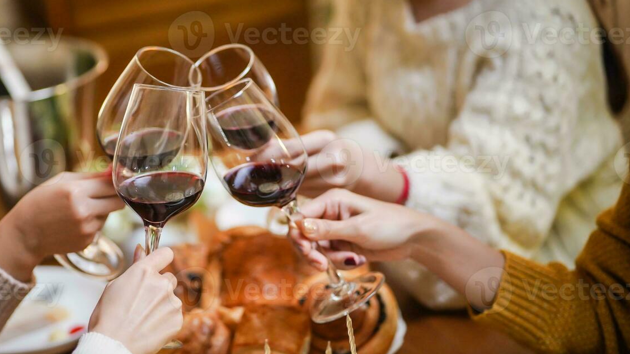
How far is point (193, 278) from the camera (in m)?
1.101
